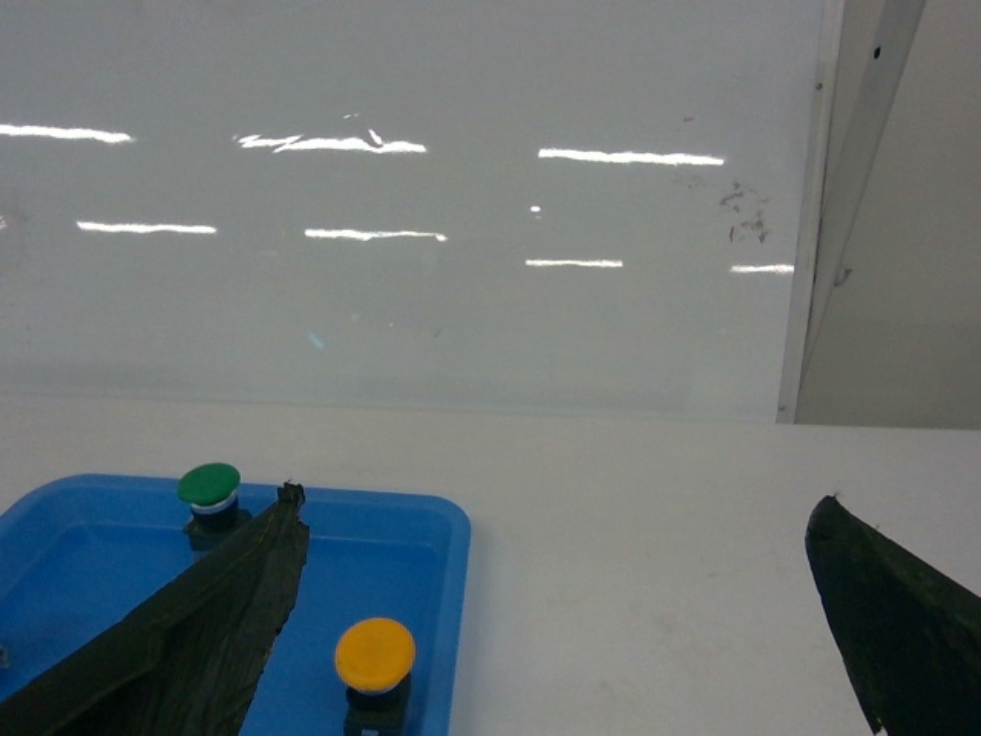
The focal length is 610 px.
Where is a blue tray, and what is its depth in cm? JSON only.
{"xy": [89, 543], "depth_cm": 43.9}
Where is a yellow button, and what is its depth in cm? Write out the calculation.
Pixel: (376, 650)
Edge pixels: (346, 683), (403, 626)
Size in pixels = √((403 - 346)² + (683 - 626)²) = 81 px
Real size ≈ 3.6 cm
Distance = focal length · real size / size in pixels = 610 · 3.6 / 81 = 27.1 cm
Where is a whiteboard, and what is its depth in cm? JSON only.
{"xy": [365, 203], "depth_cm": 59.2}
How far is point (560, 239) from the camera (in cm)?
60.4
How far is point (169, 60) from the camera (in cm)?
56.1
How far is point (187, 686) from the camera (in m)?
0.072
